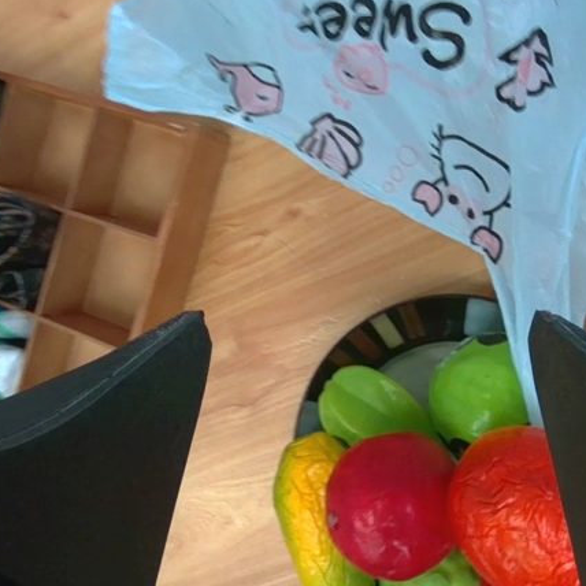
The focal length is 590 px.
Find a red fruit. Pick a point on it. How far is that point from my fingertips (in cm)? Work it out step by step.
Where the fingertips would meet: pixel (366, 323), depth ~ 14.9 cm
Red fruit: pixel (390, 531), depth ~ 28.7 cm
Ahead = object depth - fingertip depth = 28.7 - 14.9 = 13.8 cm
Right of the fingertips ~ 1.1 cm
Down from the fingertips ~ 11.9 cm
Distance = sqrt(ahead**2 + right**2 + down**2) = sqrt(13.8**2 + 1.1**2 + 11.9**2) = 18.3 cm
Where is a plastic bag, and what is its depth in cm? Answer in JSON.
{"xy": [438, 55], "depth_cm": 32.2}
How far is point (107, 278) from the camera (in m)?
0.479
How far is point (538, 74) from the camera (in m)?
0.303
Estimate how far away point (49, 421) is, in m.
0.080
